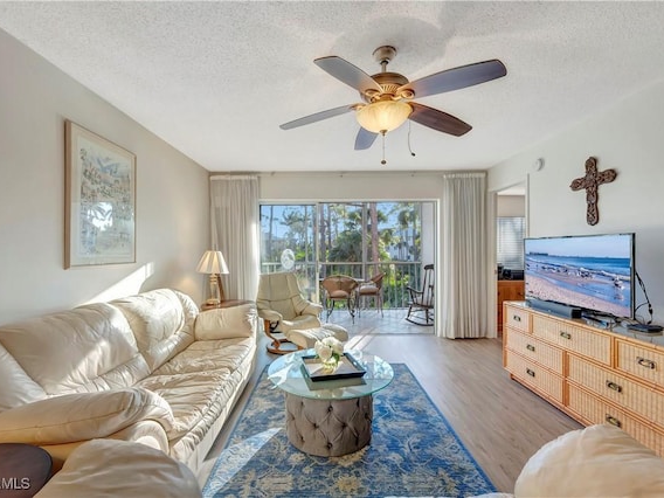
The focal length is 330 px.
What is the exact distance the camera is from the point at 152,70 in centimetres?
202

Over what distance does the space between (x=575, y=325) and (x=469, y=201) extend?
2.53 meters

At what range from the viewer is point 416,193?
4.85m

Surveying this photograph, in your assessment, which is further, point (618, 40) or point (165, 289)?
point (165, 289)

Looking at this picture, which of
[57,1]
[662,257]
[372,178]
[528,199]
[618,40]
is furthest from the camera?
[372,178]

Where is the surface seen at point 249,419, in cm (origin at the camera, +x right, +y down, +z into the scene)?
(-63, 130, 251)

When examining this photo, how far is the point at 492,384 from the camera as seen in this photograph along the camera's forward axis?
10.5 feet

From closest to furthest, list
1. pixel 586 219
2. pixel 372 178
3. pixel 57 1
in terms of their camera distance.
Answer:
pixel 57 1 → pixel 586 219 → pixel 372 178

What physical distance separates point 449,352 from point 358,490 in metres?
2.69

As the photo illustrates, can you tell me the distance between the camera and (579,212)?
3.03 m

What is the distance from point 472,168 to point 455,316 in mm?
2110

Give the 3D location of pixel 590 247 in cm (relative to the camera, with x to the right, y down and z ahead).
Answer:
(195, -1, 255)

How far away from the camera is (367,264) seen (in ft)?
21.2

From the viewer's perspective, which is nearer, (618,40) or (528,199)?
(618,40)

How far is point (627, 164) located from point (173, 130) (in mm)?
3790

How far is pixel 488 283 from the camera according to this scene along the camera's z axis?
4.79 m

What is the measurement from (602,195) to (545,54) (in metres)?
1.47

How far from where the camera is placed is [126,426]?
4.43 feet

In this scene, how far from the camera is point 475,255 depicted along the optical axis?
475cm

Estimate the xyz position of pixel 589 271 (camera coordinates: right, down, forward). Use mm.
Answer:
(1951, 174, 2559)

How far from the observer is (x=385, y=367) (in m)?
2.54

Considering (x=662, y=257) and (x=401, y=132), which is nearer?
(x=662, y=257)

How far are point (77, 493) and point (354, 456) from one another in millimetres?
1621
